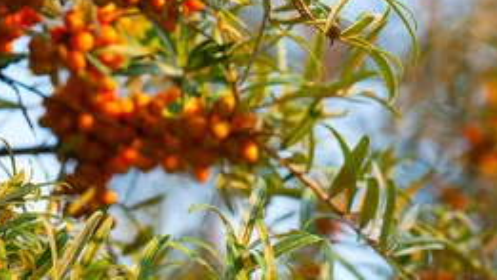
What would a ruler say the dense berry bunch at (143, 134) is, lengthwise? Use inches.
3.0 in.
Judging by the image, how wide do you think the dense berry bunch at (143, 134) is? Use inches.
1.6 in.
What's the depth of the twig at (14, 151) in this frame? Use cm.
58.1 cm.
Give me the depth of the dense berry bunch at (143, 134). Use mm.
586 mm.
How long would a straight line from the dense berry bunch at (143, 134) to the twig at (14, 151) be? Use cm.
4.6 cm.
